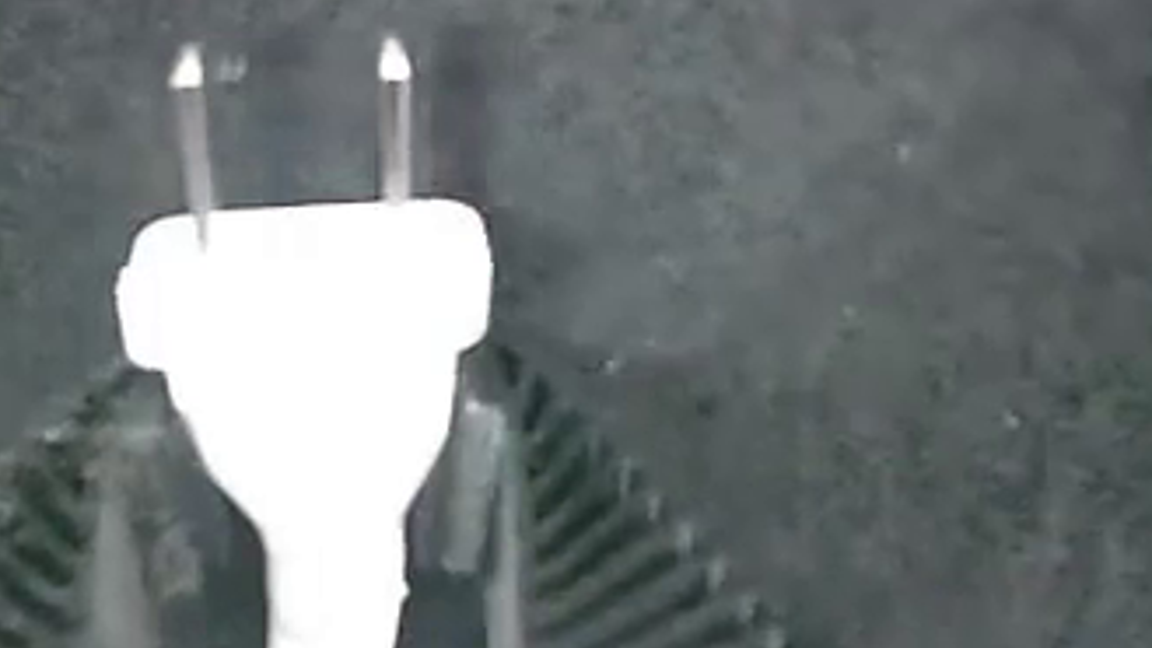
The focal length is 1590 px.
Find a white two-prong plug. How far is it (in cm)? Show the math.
Pixel: (309, 327)
Edges: (120, 313), (452, 402)
Apparent size = √((452 − 120)² + (402 − 313)²) = 344 px
True size ≈ 2.4 cm
Depth = focal length × true size ÷ apparent size = 1590 × 2.4 ÷ 344 = 11.1 cm
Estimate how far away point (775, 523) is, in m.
0.122
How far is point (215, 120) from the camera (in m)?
0.110
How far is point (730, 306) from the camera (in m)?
0.116
